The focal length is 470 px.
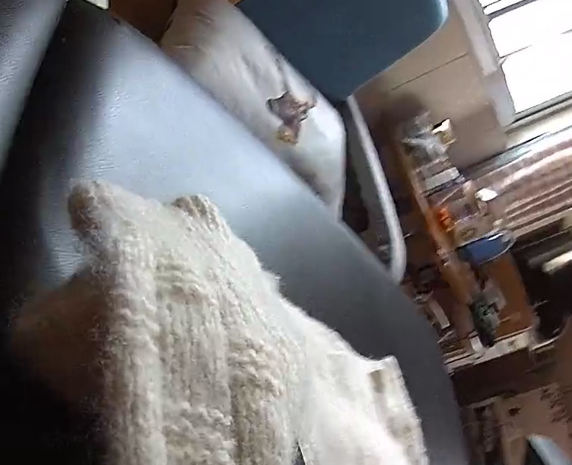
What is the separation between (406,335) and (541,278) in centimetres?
232.7

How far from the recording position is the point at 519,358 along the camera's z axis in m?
2.76

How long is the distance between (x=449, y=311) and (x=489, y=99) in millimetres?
815

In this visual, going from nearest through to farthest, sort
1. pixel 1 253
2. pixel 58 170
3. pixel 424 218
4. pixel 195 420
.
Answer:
pixel 195 420, pixel 1 253, pixel 58 170, pixel 424 218

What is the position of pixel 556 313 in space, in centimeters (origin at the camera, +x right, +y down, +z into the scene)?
(164.1, 40.8, 245.0)

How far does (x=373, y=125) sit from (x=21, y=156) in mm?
1464

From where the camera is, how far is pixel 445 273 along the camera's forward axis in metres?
1.37

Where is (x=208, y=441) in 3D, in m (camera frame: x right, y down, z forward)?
(-0.015, 0.042, 0.086)

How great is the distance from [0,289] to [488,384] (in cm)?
311.7

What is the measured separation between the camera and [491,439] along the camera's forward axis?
2.54m

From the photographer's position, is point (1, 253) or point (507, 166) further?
point (507, 166)

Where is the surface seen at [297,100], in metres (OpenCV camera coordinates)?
(0.027, -0.249, 0.862)

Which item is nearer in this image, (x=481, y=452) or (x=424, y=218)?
(x=424, y=218)

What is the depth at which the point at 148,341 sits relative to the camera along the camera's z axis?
0.09m

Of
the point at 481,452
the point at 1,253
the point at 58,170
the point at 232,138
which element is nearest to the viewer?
the point at 1,253

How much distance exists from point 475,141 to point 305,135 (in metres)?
1.12

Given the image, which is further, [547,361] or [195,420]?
[547,361]

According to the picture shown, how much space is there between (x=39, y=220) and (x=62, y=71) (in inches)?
4.53

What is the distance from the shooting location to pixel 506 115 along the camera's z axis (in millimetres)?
1656

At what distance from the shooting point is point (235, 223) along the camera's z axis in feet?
1.11

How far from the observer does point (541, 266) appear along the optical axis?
8.140 ft

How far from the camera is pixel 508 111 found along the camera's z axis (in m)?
1.65

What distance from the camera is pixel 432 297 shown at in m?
1.61
